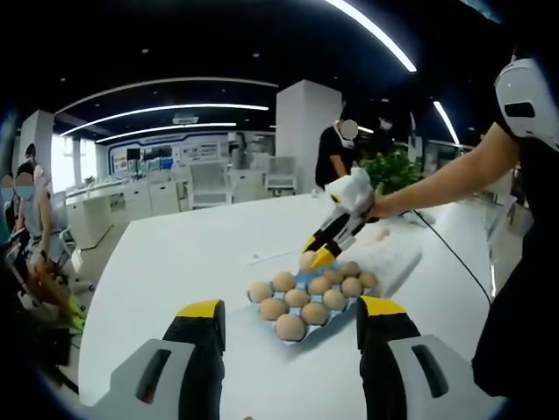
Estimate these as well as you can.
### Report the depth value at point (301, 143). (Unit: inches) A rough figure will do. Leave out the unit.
132

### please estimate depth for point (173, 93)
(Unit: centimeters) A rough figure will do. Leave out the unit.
315

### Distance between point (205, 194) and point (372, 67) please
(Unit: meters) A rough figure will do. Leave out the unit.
3.40

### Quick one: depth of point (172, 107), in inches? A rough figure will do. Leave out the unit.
159

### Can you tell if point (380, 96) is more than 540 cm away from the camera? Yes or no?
No

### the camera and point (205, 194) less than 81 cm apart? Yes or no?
No

